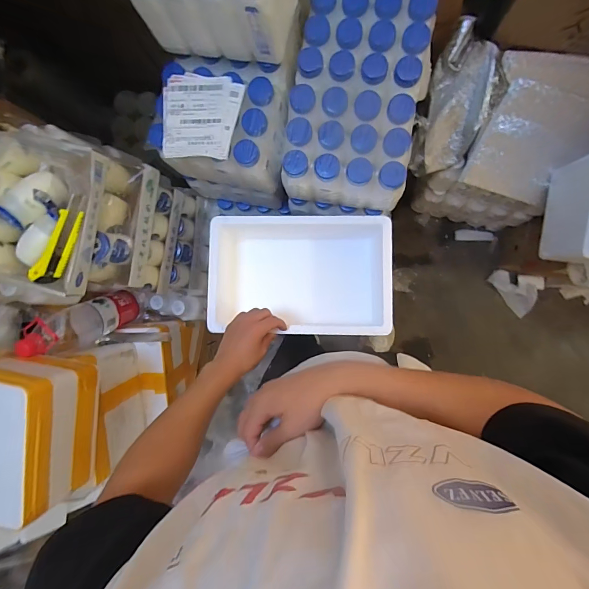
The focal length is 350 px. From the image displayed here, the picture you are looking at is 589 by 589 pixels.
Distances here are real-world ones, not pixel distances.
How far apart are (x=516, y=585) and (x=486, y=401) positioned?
0.654 ft

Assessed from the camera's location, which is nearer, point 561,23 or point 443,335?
point 561,23

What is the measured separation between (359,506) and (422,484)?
0.050m

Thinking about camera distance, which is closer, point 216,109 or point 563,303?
point 216,109

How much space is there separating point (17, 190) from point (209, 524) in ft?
1.866

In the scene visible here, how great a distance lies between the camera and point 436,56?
0.755 m

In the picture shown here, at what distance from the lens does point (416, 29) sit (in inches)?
19.99

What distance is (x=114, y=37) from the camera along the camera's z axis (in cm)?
125.0

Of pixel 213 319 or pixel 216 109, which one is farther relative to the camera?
pixel 213 319

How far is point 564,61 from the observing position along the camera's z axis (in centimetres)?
73.9

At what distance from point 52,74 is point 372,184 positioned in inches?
50.69

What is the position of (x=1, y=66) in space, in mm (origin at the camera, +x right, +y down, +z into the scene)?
(-954, -741, 1128)

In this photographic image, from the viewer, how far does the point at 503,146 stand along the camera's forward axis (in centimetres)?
85.7

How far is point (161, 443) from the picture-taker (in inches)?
16.46

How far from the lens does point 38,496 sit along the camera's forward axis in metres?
0.531

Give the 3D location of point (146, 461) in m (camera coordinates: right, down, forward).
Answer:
(-0.169, 0.191, 0.397)

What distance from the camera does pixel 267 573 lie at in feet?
0.570

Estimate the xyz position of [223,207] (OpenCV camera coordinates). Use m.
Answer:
(-0.176, -0.217, 0.862)

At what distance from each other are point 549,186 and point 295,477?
97.9 centimetres

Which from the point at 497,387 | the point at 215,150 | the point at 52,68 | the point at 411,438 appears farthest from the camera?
the point at 52,68

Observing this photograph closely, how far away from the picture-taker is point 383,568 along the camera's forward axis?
0.157 m

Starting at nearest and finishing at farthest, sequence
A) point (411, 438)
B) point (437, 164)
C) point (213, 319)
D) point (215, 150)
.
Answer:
point (411, 438) → point (215, 150) → point (213, 319) → point (437, 164)

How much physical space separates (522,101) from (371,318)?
615 mm
